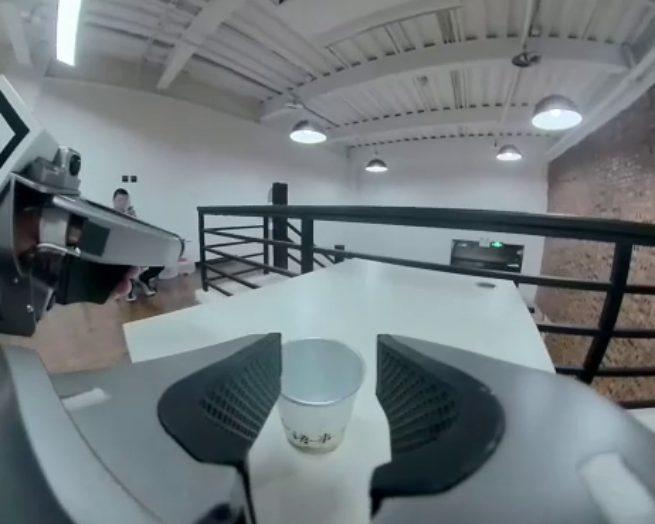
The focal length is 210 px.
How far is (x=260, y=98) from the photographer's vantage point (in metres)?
3.223

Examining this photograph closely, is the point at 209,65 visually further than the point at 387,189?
No

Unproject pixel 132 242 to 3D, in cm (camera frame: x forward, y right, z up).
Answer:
(11.0, -12.6, 0.8)

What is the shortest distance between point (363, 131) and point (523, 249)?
508.9 cm

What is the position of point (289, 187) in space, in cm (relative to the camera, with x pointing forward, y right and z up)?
(461.0, -85.9, 167.9)

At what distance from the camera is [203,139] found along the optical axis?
2859 millimetres

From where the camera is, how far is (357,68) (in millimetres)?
2199

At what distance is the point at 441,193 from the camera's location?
16.199 feet

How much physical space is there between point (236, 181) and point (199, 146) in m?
0.906

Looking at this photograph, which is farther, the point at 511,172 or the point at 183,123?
the point at 511,172

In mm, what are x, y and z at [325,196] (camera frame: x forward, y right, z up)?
(5635, -58, 1794)

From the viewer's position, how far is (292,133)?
2633mm

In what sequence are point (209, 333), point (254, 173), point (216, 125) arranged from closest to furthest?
point (209, 333) → point (216, 125) → point (254, 173)

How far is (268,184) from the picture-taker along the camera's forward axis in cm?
413.5

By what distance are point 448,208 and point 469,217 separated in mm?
84

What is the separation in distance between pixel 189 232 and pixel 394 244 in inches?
191.10

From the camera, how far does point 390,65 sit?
77.18 inches

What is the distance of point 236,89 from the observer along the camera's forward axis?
282.6cm

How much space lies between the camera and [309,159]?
491.2 cm

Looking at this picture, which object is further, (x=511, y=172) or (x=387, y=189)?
(x=387, y=189)

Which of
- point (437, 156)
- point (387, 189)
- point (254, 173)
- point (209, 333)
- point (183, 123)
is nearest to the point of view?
point (209, 333)

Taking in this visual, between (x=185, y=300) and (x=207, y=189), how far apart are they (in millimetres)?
1953

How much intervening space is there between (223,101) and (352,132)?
2.915m
